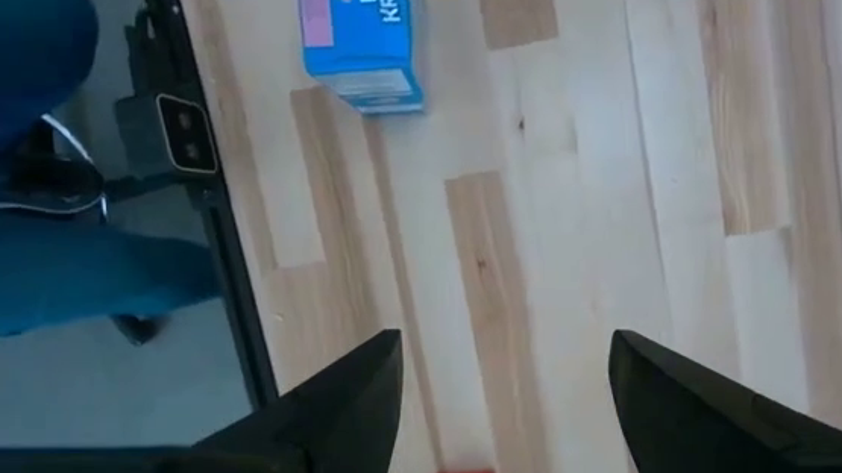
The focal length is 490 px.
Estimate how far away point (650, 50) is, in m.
0.310
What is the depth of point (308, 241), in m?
0.329
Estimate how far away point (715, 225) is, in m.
0.324
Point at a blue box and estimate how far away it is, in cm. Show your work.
Pixel: (360, 47)
Edge pixels: (302, 53), (413, 53)
Span in the image = 413 − 302 = 111 px
Actual span ≈ 4.5 cm
Depth = focal length × actual span / span in the image = 490 × 4.5 / 111 = 19.9 cm
